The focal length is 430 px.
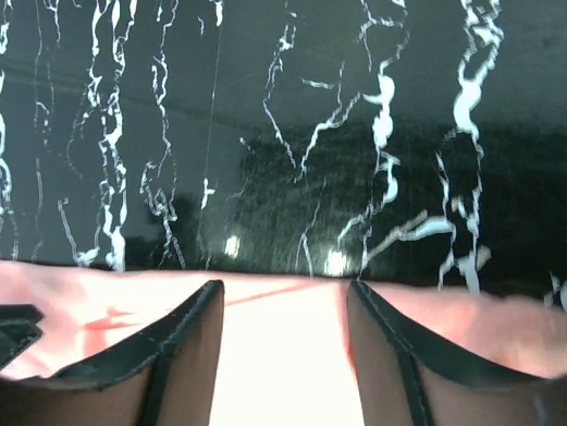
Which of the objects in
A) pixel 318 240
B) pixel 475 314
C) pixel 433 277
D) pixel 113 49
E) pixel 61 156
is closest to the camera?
pixel 475 314

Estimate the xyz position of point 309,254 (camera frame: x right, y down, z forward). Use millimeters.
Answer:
(12, 20, 203)

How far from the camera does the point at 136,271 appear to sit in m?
0.259

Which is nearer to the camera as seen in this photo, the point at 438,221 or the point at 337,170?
the point at 438,221

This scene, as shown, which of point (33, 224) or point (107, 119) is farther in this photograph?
point (33, 224)

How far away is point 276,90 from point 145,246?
0.124 meters

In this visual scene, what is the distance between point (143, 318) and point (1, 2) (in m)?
0.261

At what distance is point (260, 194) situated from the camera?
0.215 m

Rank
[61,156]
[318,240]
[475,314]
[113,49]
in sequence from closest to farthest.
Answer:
[475,314]
[318,240]
[113,49]
[61,156]

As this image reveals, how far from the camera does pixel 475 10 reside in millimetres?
163

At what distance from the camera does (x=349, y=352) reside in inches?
7.17

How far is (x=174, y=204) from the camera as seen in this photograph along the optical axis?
24.5cm

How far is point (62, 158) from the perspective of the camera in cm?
29.6

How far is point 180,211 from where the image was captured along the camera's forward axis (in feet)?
0.798

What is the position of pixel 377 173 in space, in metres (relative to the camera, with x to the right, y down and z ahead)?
(0.040, -0.017, 0.185)

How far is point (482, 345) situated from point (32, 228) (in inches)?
12.38

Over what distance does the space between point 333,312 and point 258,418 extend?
7.4cm

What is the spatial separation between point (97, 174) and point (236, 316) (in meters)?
0.139

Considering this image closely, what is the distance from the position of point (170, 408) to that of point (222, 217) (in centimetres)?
15.0

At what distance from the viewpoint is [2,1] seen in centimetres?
32.2

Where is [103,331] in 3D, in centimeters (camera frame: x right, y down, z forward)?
(-11.5, 7.6, 26.9)

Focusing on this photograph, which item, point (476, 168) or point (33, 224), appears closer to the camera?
point (476, 168)

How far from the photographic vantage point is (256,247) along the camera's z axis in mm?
218
